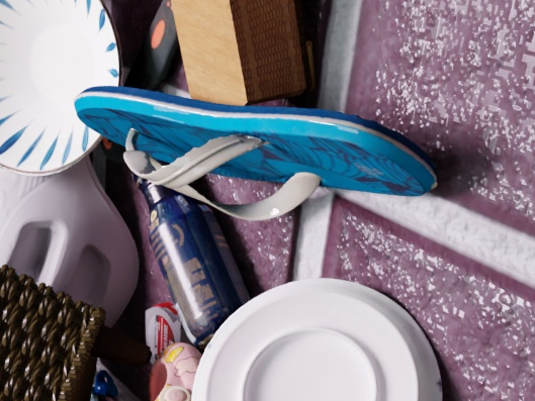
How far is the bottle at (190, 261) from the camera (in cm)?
71.8
